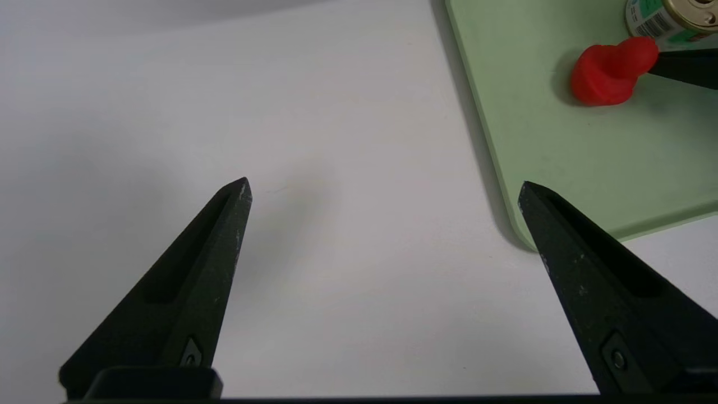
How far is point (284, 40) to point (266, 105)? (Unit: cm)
Just about 5.0 cm.
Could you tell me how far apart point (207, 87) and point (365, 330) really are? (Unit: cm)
Around 19.8 cm.
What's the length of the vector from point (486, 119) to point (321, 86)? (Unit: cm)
Around 11.9 cm, point to point.
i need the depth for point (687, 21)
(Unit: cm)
It's roughly 24.7 cm from the lens.
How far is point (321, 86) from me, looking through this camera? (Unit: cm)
25.7 cm.
